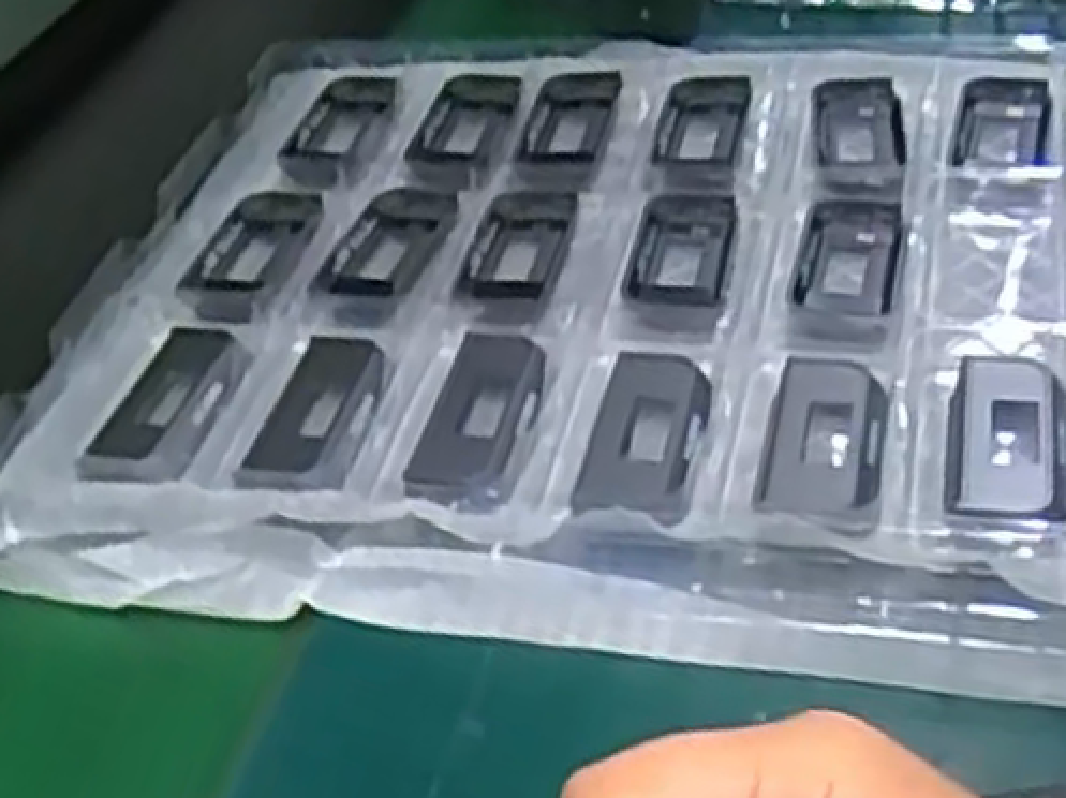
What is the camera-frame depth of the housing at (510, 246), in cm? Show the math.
Edge pixels: (460, 287), (573, 197)
Real size across the line of sight ≈ 5.8 cm
Apparent size = √((573 − 460)² + (287 − 197)²) = 144 px
Focal length ≈ 1510 px
Distance = focal length × real size / apparent size = 1510 × 5.8 / 144 = 60.8 cm
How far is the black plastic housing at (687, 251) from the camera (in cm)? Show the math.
Edge pixels: (680, 196), (680, 305)
Real size across the line of sight ≈ 4.2 cm
Apparent size = 305 − 196 = 109 px
Distance = focal length × real size / apparent size = 1510 × 4.2 / 109 = 58.2 cm
